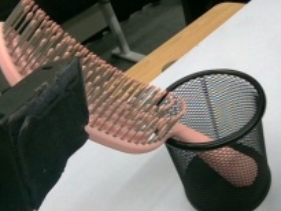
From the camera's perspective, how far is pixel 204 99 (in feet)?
0.893

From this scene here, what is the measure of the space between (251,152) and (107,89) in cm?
11.6

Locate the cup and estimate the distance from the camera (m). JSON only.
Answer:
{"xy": [218, 147], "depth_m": 0.192}

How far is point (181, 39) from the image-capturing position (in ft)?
1.869

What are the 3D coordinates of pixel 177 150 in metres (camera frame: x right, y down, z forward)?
(0.027, 0.031, 0.207)

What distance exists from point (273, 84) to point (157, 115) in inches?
8.88

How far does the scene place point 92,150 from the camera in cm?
38.6

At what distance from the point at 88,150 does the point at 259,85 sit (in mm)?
239

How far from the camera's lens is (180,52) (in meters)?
0.531

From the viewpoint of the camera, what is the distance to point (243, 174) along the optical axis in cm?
22.3

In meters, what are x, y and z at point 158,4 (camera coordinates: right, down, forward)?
(0.151, -0.822, 2.380)

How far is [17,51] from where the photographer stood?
6.10 inches

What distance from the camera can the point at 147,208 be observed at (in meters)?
0.291

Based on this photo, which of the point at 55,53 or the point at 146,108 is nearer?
the point at 55,53

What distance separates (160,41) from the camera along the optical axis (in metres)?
1.860

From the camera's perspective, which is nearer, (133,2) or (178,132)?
(178,132)

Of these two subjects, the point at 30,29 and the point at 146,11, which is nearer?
the point at 30,29

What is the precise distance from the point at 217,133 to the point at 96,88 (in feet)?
0.484
